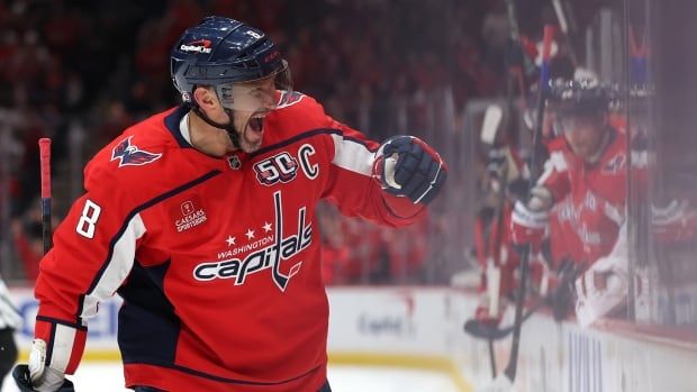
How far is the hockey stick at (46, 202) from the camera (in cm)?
490.2
